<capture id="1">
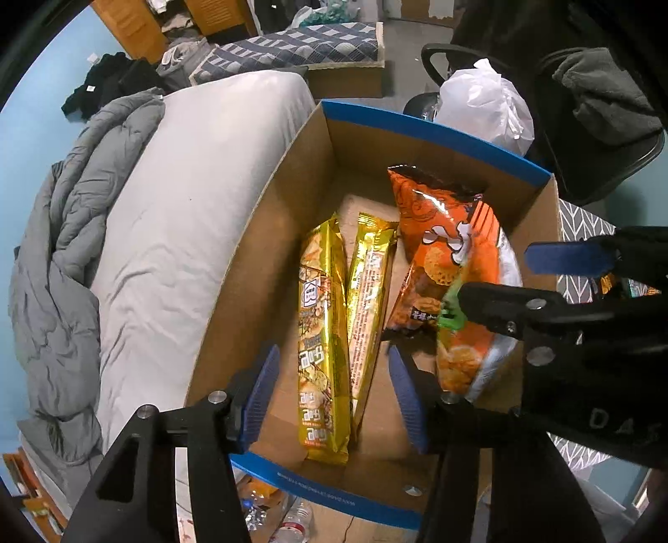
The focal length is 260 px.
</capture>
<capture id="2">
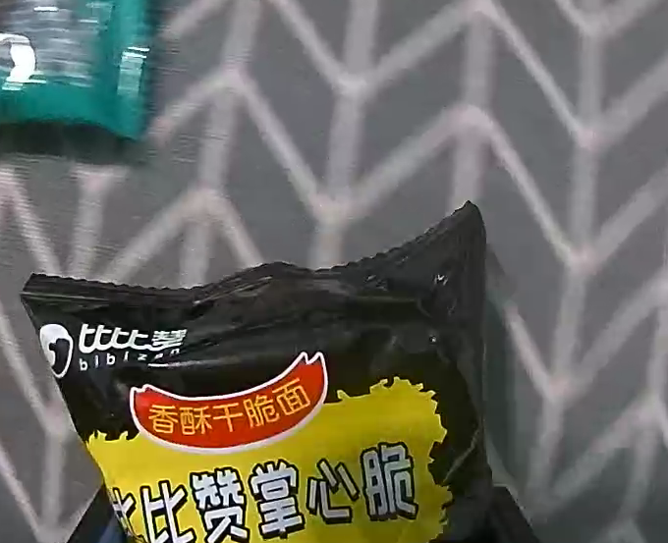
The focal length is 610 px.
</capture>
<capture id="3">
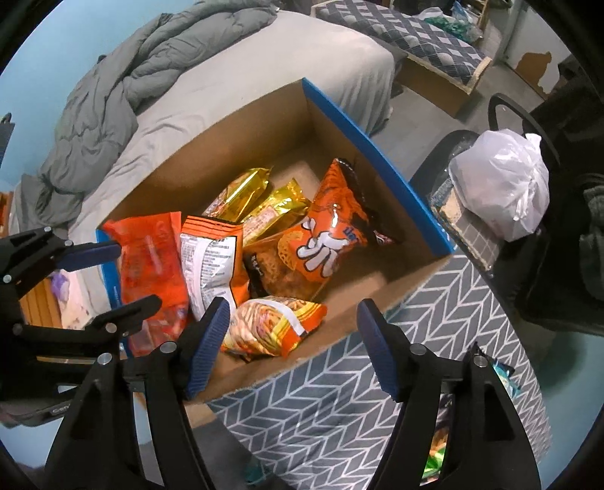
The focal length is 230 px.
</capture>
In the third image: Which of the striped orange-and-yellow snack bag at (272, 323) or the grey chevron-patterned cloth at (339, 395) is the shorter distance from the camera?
The striped orange-and-yellow snack bag.

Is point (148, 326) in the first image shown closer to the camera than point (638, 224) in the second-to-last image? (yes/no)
No.

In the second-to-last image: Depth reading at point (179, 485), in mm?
92 mm.

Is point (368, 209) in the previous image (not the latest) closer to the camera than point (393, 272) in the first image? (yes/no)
Yes.

